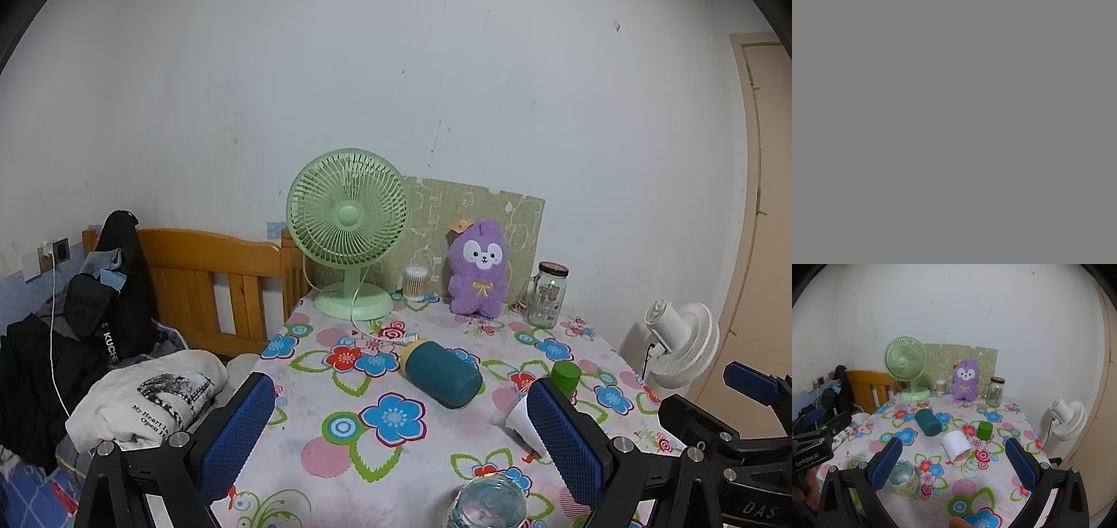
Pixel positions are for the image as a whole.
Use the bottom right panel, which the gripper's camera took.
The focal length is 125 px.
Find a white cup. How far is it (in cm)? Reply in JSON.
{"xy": [957, 445], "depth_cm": 30.0}
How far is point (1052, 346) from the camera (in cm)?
54.2
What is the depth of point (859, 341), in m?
0.665
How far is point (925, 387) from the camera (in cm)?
74.6
